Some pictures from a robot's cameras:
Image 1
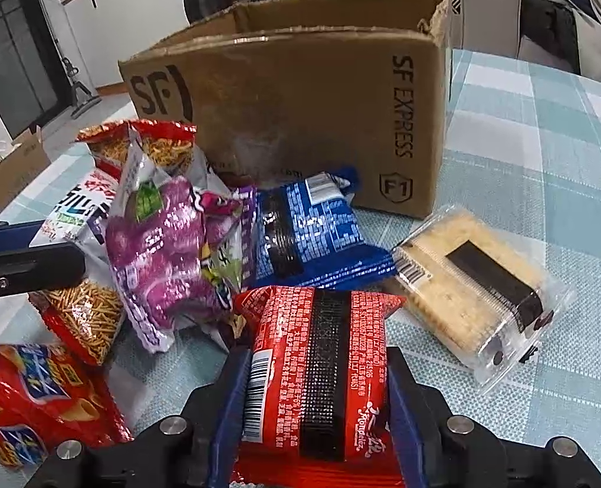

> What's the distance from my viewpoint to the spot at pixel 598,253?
14.4 centimetres
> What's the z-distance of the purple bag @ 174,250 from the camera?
12.4 centimetres
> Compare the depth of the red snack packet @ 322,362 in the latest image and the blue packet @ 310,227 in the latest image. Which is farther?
the blue packet
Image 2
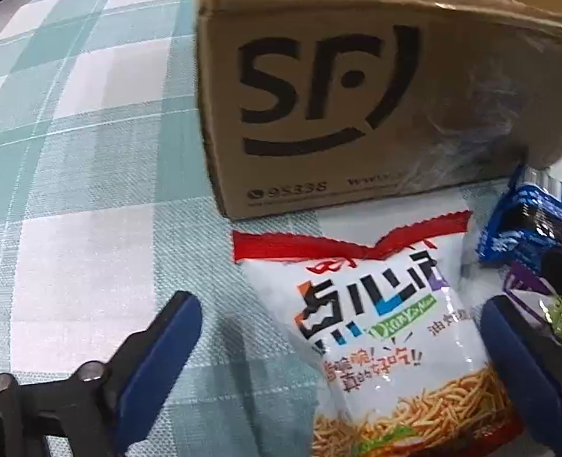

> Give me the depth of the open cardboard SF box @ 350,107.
11.1 centimetres
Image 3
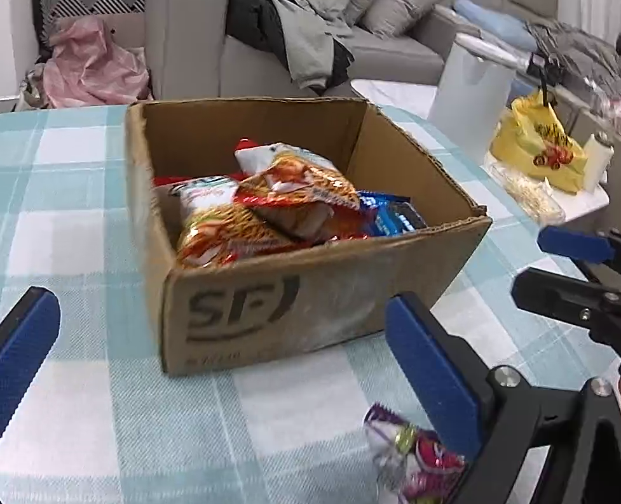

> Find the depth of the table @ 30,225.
26.4 centimetres
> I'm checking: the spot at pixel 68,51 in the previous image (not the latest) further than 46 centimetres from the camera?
no
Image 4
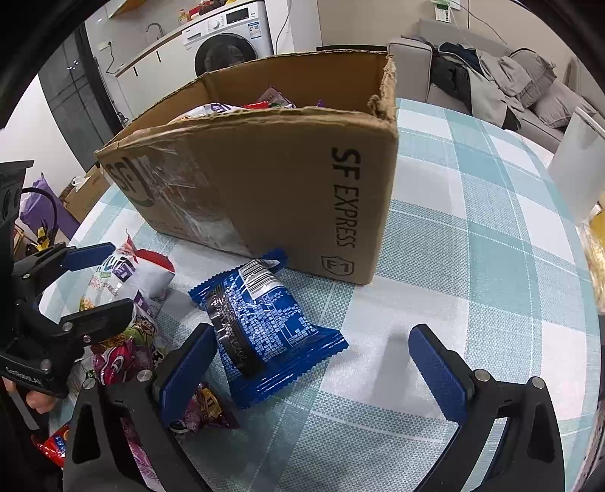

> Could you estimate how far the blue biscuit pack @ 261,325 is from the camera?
9.7 centimetres
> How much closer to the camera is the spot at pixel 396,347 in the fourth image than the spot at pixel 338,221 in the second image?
5.4 centimetres
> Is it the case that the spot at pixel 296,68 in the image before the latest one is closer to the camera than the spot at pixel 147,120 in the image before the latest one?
no
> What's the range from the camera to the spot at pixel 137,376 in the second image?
7.4 centimetres
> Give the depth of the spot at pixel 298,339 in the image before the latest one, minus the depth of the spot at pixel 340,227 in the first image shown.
9.3 centimetres
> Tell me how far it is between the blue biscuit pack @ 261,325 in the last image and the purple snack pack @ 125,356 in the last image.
6.8 centimetres
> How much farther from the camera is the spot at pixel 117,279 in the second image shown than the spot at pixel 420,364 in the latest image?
5.7 centimetres
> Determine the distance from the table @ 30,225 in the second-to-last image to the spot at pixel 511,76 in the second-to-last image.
77.4 centimetres
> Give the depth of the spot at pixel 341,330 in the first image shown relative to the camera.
10.8 centimetres
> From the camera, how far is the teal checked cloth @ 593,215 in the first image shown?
16.2 centimetres
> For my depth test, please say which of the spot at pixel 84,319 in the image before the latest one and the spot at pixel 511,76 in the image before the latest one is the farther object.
the spot at pixel 511,76 in the image before the latest one
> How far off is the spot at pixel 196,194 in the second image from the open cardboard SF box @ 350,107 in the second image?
8.9 centimetres
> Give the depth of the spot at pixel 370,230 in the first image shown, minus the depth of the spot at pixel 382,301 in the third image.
-6.6 centimetres
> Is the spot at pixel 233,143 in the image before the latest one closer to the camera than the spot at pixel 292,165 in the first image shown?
no
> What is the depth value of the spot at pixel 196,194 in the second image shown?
17.0 centimetres
